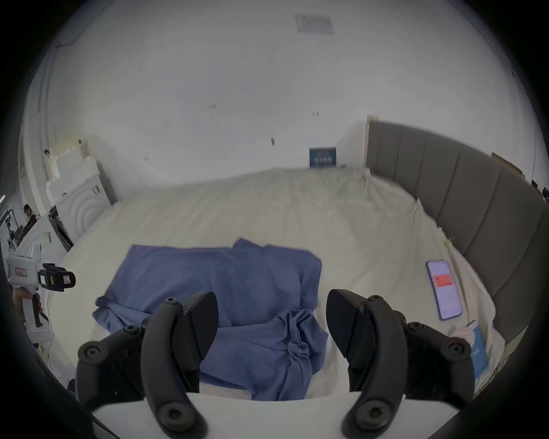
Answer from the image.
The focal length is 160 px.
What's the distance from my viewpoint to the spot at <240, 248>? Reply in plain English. Along the camera's viewing axis, the spot at <240, 248> is 406 mm out.
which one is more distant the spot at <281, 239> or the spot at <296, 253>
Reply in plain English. Between the spot at <281, 239> and the spot at <296, 253>, the one lying at greater depth is the spot at <281, 239>.
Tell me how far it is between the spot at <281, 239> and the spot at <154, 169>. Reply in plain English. distance from the spot at <281, 239> to the spot at <154, 169> is roughly 1171 mm
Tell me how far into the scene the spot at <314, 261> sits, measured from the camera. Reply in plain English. The range from the camera to the spot at <314, 261> is 355 mm.
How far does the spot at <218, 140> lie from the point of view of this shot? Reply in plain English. As far as I can tell, the spot at <218, 140> is 901 mm from the camera.
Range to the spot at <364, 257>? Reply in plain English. The spot at <364, 257> lies at roughly 351 mm from the camera.
